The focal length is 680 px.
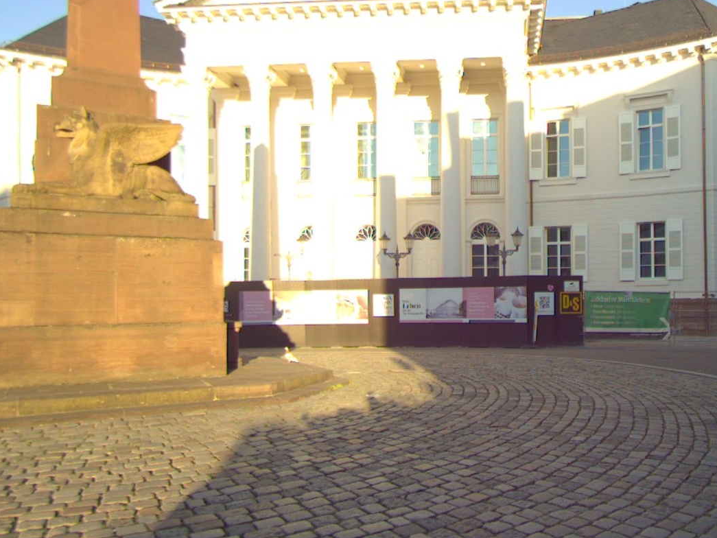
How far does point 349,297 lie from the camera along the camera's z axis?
26.5 metres

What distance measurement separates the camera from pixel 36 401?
25.9ft

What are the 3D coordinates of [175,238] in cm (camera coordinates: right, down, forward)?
(-245, -39, 965)

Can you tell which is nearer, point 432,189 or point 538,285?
point 538,285

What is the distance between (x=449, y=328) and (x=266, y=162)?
1276cm

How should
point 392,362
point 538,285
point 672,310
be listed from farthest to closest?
point 672,310 > point 538,285 > point 392,362

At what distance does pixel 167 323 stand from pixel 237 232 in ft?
88.8

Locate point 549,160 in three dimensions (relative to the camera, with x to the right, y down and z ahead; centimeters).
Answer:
(1095, -595, 3774)

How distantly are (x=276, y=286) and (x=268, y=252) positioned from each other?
8.97 m

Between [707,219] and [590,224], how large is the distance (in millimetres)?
5519

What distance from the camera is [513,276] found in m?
24.0

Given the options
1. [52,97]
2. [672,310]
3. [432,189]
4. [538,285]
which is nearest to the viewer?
[52,97]

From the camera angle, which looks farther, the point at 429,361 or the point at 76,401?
the point at 429,361

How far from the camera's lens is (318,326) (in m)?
26.8

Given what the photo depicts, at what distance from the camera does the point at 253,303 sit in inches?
1063

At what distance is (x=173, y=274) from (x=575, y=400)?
5.65m

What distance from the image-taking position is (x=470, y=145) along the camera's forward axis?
3422cm

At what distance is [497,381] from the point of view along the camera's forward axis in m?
10.2

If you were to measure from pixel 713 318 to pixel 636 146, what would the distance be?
879 cm

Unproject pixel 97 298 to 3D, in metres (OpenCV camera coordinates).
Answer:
(-3.31, 0.37, 9.23)

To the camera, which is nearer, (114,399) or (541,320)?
(114,399)

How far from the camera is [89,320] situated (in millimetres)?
9126

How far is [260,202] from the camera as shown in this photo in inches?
1271
